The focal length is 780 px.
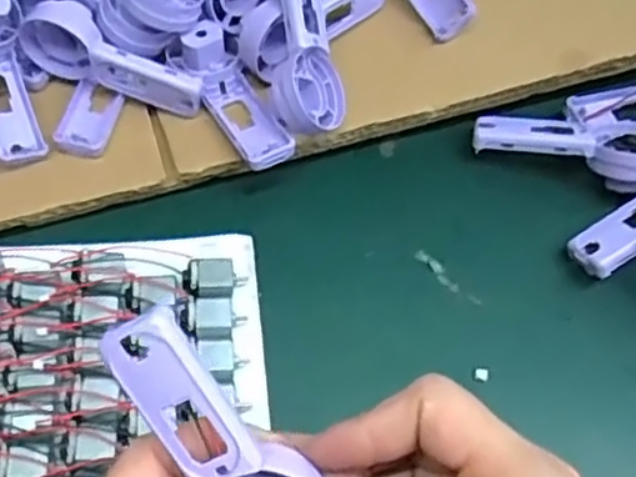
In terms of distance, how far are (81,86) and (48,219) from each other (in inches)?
2.92

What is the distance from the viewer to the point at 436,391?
235mm

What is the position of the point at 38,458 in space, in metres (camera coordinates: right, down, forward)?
(-0.112, 0.088, 0.304)

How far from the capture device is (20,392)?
315mm

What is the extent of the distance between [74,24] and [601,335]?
289mm

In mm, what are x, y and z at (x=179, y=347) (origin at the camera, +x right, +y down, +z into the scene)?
(-39, 31, 219)

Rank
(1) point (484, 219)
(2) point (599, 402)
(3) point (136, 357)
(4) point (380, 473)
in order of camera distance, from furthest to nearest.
(1) point (484, 219)
(2) point (599, 402)
(4) point (380, 473)
(3) point (136, 357)

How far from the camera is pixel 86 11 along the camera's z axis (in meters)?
0.37

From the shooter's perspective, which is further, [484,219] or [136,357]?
[484,219]

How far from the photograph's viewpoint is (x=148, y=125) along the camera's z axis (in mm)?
390

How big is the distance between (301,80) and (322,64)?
13mm

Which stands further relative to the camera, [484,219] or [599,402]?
[484,219]

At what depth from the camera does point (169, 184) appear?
37.8cm

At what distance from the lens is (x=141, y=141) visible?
0.39 metres

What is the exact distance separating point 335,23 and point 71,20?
0.14 m

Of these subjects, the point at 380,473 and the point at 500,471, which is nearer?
the point at 500,471

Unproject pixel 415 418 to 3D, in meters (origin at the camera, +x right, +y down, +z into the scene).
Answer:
(0.029, 0.053, 0.234)

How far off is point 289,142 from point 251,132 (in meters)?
0.02

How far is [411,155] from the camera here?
1.337ft

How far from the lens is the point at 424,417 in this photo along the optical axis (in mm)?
232

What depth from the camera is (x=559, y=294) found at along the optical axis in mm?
381

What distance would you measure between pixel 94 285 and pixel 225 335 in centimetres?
6.4

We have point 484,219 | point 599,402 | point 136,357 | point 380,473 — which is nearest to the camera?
point 136,357
